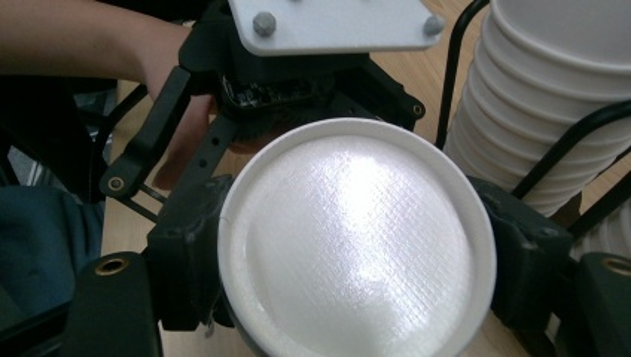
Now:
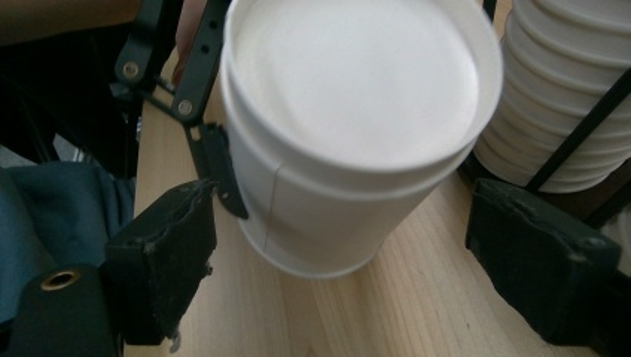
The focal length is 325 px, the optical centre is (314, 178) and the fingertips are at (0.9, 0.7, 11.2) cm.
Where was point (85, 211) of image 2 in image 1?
[48, 243]
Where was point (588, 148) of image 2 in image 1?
[555, 173]
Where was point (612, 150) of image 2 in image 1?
[575, 175]
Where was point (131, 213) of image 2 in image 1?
[99, 242]
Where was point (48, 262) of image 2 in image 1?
[5, 303]
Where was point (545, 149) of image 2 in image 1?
[516, 174]
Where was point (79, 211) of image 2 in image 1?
[41, 243]
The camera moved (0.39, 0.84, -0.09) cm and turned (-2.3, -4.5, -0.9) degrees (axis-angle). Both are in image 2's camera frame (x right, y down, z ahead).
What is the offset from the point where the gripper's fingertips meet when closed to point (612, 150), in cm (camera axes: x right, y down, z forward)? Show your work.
Match in image 1: (575, 175)
Lens distortion: small
With the camera's turn undone = (575, 175) rotated by (2.3, 4.5, 0.9) degrees = (620, 166)
Shift in y = 166 - 150 = 16 px
Pixels from centre = 166 - 178 = -12 px
Depth = (focal length * move down - pixels from centre * move ahead) / shift = (325 * 0.84 - (-12) * (-0.09)) / 16 = (273 - 1.08) / 16 = 271.92 / 16 = 17.0 cm
Right of the camera = (x - centre x) * depth / focal length = (612 - 314) * 17.0 / 325 = 15.6 cm
Down from the camera = (y - centre y) * depth / focal length = (150 - 178) * 17.0 / 325 = -1.5 cm
From the fingertips = (right, down, depth) - fingertips = (15.6, -1.5, 17.0) - (0.9, 0.7, 11.2) = (14.7, -2.2, 5.8) cm
Between the fingers? no
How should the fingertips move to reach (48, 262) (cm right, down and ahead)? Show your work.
Match in image 1: (5, 303)
Lens distortion: small
With the camera's turn undone = (5, 303) rotated by (2.3, 4.5, 0.9) degrees = (52, 276)
Shift in y = 276 - 262 = 14 px
Pixels from centre = 276 - 178 = 98 px
Depth = (focal length * move down - pixels from centre * move ahead) / shift = (325 * 0.84 - 98 * (-0.09)) / 14 = (273 - (-8.82)) / 14 = 281.82 / 14 = 20.1 cm
Right of the camera: about -16.7 cm
Down from the camera: about 5.3 cm
From the fingertips = (right, down, depth) - fingertips = (-16.7, 5.3, 20.1) - (0.9, 0.7, 11.2) = (-17.6, 4.6, 8.9) cm
Between the fingers? no
